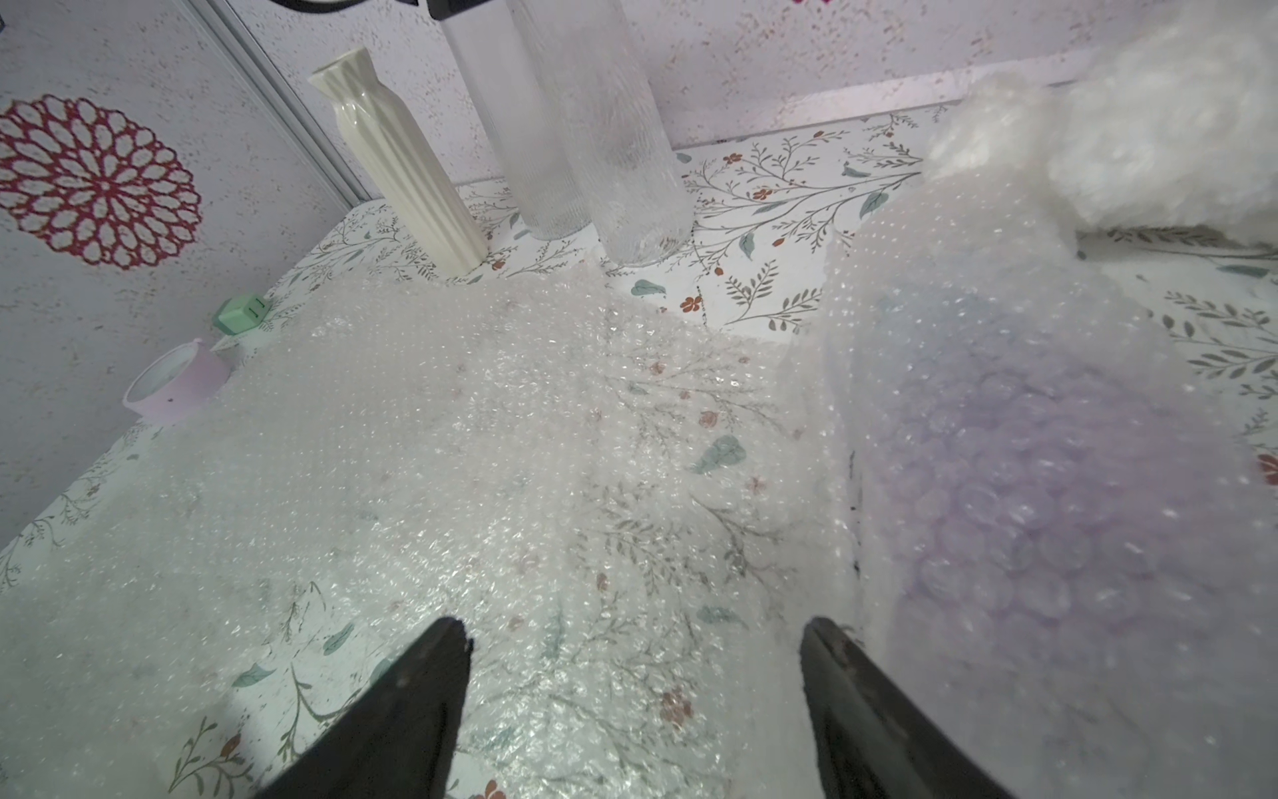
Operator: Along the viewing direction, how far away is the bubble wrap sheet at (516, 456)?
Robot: It's roughly 30.1 centimeters from the lens.
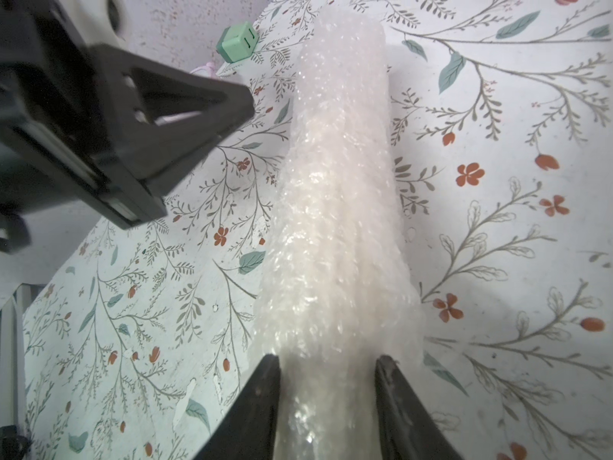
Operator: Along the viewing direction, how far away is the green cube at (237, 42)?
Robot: It's roughly 34.9 centimeters from the lens.
